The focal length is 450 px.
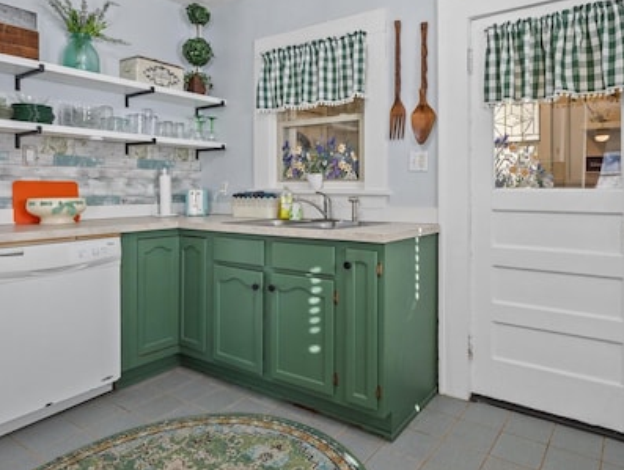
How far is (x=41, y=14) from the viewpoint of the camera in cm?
282

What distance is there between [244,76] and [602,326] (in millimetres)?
2833

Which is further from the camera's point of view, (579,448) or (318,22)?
(318,22)

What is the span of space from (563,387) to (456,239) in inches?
34.4

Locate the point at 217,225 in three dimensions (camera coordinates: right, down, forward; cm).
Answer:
(-54, -7, 273)

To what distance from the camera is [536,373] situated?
2.24m

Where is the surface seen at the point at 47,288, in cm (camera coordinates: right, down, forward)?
(-125, 24, 238)

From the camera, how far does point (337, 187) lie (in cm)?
292

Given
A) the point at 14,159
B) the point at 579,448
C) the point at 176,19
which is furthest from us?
the point at 176,19

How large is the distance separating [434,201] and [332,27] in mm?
1323

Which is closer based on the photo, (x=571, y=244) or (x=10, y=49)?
(x=571, y=244)

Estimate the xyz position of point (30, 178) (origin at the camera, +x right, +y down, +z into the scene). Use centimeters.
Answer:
(-165, -36, 287)

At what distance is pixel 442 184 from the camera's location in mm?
2411

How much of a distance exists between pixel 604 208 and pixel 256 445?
192 cm

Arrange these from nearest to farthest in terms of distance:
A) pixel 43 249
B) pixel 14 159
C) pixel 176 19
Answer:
pixel 43 249 → pixel 14 159 → pixel 176 19

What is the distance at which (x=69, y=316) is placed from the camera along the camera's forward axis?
248 cm

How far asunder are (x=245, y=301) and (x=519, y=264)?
149 cm

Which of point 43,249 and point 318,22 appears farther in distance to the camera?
point 318,22

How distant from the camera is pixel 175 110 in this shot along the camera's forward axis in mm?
3544

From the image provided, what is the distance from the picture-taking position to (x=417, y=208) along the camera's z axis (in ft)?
8.36

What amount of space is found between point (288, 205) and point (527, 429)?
1.85 metres

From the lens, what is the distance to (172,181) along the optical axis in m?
3.54

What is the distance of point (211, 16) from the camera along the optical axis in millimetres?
3531
